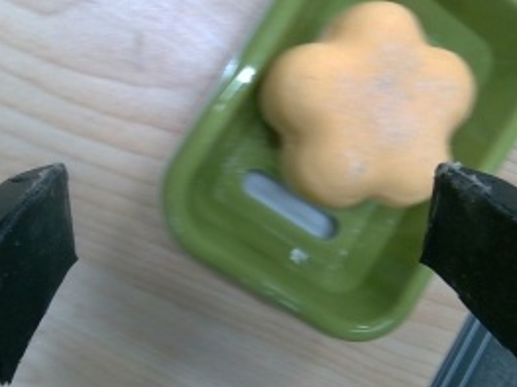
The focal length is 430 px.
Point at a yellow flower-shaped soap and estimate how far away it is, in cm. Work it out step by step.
Position in the image: (368, 91)
Opposite edges: (296, 189), (428, 46)
Span in pixels = √((428 − 296)² + (189 − 46)²) = 195 px
Real span ≈ 6.2 cm
Depth = focal length × real span / span in pixels = 430 × 6.2 / 195 = 13.7 cm
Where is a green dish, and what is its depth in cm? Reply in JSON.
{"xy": [348, 283], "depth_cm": 16.4}
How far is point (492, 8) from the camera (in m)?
0.145
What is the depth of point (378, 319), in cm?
14.4
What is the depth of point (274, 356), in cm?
17.4
